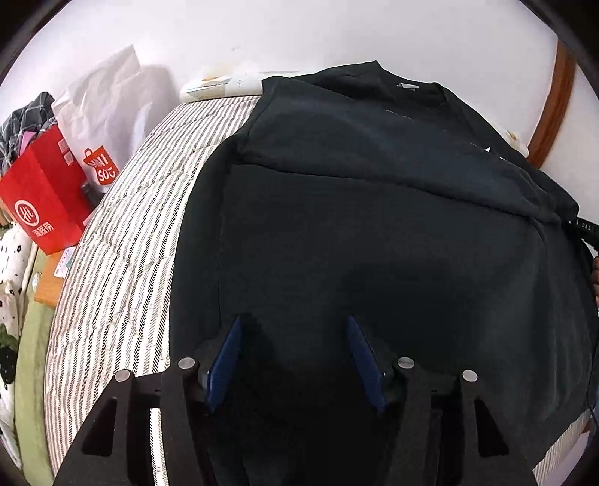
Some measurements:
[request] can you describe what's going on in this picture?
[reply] a black piece of clothing is spread out over a striped, quilted surface that looks like a bed, next to a pale wall. a red bag and a white plastic bag sit off to the left. the dark gripper's fingers with blue pads reach in from the bottom, and part of another dark device shows at the right edge.
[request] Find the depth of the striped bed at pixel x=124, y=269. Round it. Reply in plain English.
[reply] Around 0.14 m.
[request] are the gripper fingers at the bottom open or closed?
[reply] they're open, with a clear gap between them.
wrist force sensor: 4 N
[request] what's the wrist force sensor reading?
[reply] it's reading 4 N.
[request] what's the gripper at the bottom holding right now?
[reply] nothing that i can see
